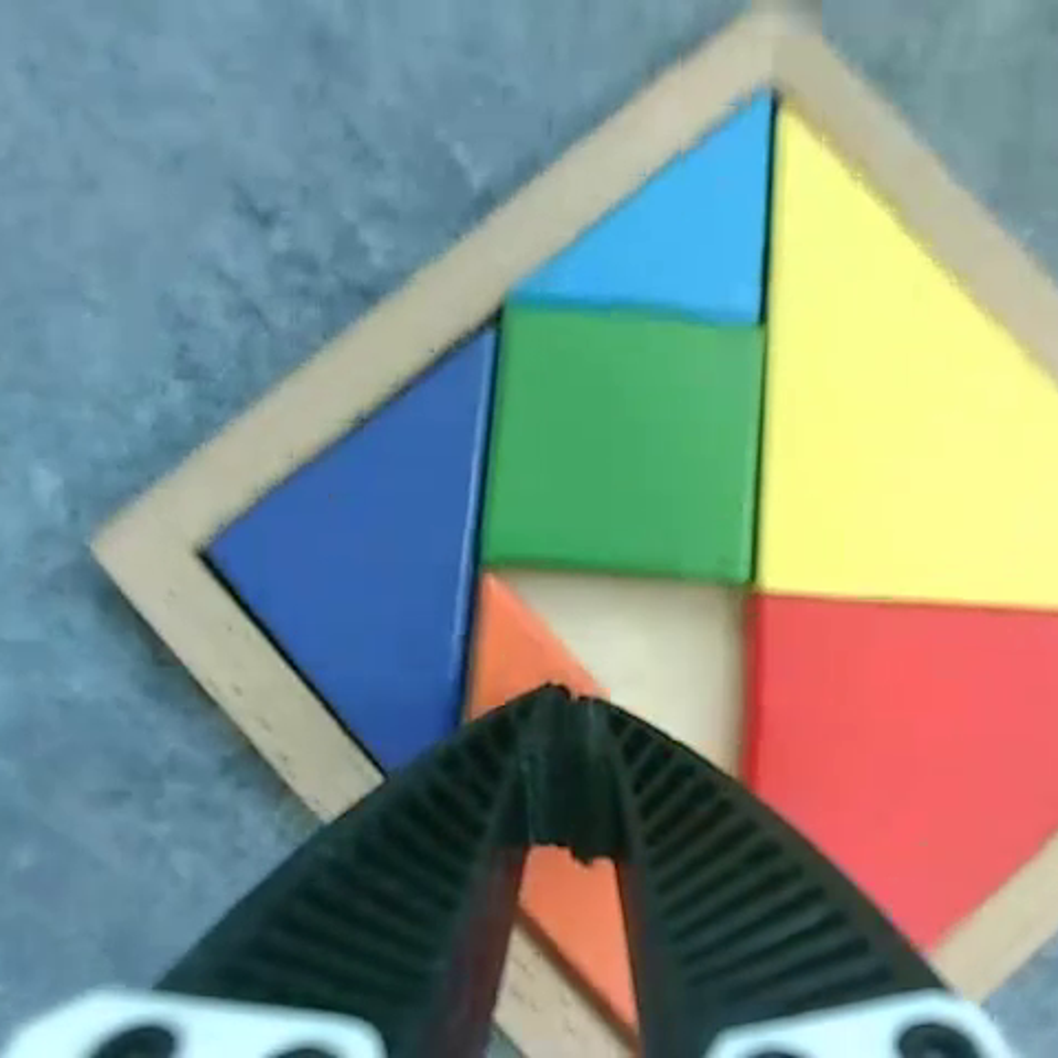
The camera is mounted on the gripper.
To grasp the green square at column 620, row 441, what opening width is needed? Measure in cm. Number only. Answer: 3.5
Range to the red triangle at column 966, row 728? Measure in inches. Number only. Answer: 5.1
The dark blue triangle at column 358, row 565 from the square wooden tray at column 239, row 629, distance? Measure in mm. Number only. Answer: 17
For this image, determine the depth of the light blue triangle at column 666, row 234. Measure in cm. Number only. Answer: 13.5
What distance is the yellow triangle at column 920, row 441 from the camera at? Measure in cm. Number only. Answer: 13.4
